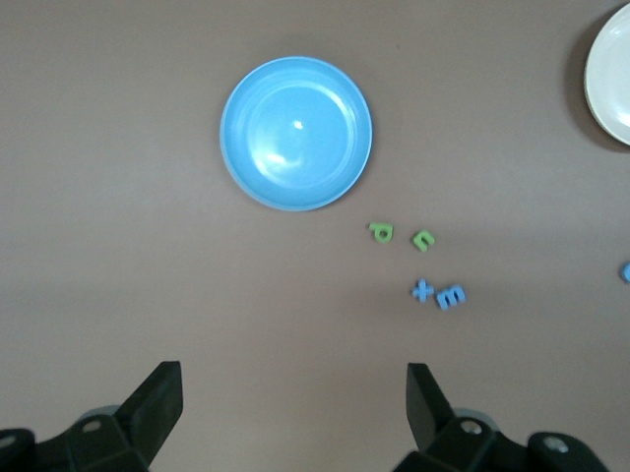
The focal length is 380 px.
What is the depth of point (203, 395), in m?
0.560
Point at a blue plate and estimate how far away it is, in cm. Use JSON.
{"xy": [296, 122], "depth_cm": 52.0}
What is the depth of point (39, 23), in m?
0.513
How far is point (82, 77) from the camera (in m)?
0.519
